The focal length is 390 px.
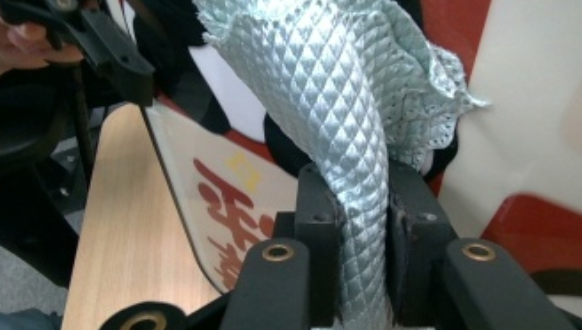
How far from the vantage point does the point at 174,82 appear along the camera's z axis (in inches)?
6.17

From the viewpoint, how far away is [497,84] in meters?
0.061

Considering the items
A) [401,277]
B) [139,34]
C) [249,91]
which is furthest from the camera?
[139,34]

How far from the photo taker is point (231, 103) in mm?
138

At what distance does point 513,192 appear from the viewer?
0.228 feet

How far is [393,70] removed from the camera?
7.6 cm

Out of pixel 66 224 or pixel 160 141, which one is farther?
pixel 66 224

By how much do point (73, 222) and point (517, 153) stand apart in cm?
138.8

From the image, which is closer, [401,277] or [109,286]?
[401,277]

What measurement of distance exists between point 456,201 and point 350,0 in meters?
0.047

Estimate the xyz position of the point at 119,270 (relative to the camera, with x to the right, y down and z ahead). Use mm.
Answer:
(-135, 84, 316)

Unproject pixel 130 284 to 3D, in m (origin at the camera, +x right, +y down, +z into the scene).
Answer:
(-0.123, 0.092, 0.305)

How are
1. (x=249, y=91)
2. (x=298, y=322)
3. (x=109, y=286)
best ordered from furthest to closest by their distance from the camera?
(x=109, y=286)
(x=249, y=91)
(x=298, y=322)

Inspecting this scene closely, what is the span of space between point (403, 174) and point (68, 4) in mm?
155

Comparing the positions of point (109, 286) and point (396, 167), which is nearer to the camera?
point (396, 167)

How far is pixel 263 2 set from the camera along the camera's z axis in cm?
7.7

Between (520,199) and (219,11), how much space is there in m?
0.072

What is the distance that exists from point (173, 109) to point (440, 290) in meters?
0.136

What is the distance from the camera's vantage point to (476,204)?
0.078 metres

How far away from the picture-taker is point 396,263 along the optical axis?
77mm

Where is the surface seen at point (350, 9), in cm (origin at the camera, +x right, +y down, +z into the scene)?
(1.2, -3.0, 7.4)

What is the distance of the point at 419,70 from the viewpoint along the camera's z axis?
0.071 m

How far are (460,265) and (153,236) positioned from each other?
0.991ft
